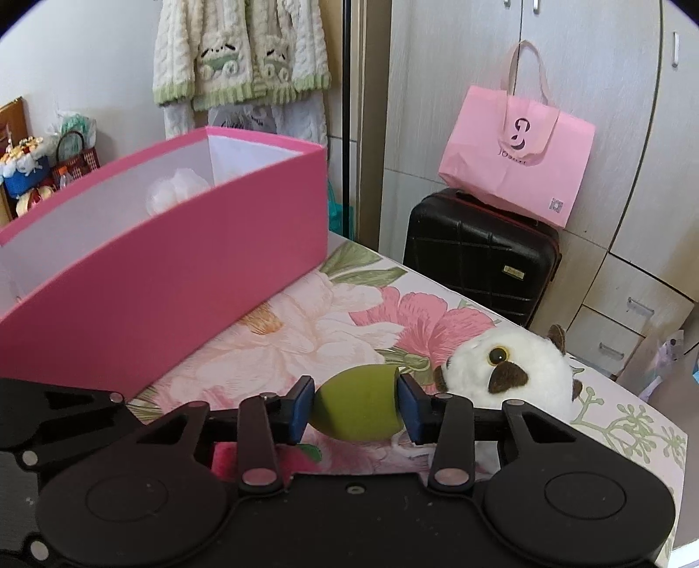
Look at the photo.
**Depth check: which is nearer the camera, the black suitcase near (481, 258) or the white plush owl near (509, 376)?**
white plush owl

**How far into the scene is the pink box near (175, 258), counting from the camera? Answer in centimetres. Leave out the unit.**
17.4

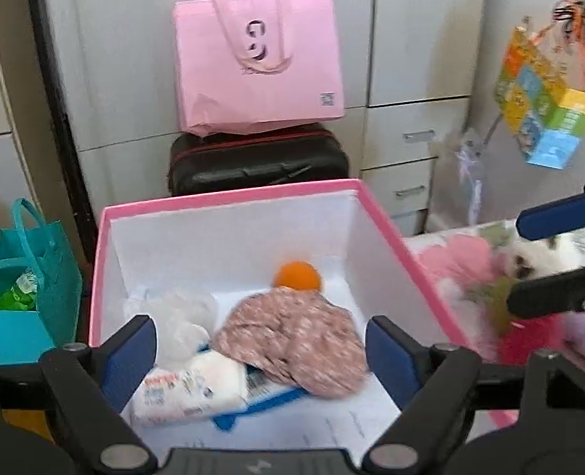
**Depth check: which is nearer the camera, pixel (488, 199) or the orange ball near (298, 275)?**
orange ball near (298, 275)

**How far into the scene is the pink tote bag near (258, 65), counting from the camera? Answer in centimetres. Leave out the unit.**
82.5

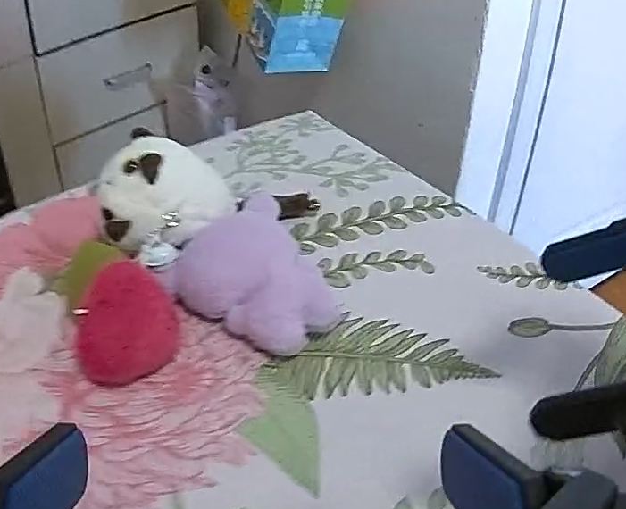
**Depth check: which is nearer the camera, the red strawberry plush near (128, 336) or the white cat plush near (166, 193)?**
red strawberry plush

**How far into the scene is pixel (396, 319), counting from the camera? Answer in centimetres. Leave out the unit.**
39.6

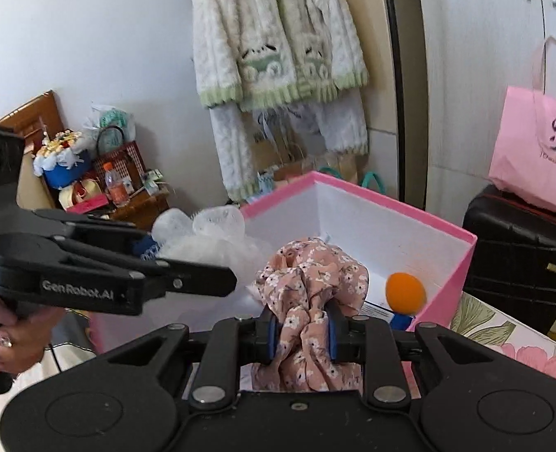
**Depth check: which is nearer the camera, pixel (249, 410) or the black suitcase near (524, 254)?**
pixel (249, 410)

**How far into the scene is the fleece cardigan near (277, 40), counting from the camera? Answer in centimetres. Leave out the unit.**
78.2

